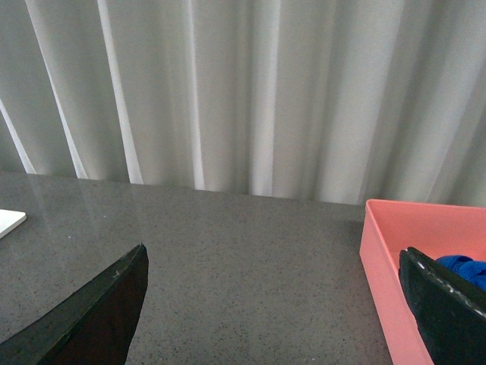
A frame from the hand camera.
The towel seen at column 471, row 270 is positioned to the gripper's right.
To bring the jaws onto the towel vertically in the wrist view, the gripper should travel 213 millimeters down.
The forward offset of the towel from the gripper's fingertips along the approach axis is 201 millimeters.
